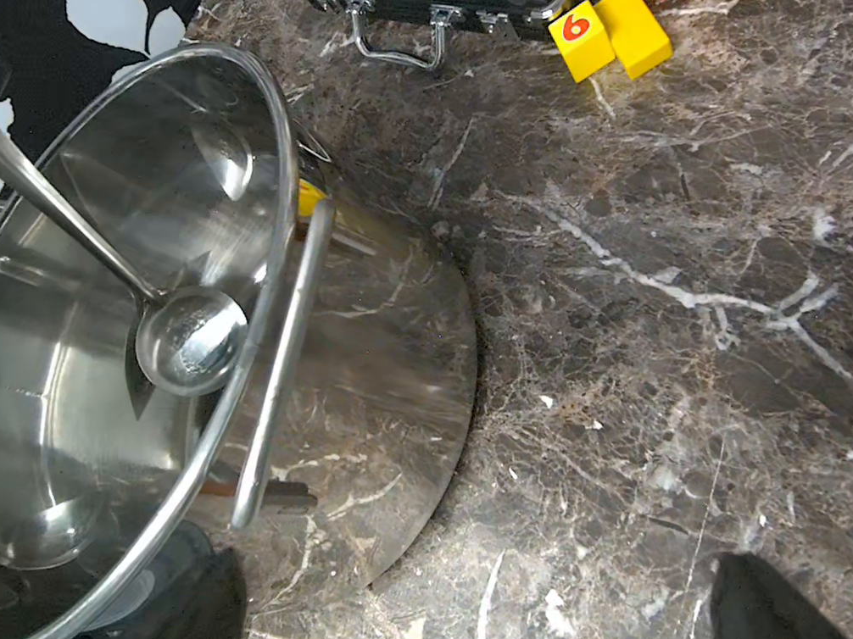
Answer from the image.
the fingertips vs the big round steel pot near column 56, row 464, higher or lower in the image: lower
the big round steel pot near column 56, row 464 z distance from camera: 32 cm
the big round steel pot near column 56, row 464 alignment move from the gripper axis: left by 23 cm, down by 15 cm
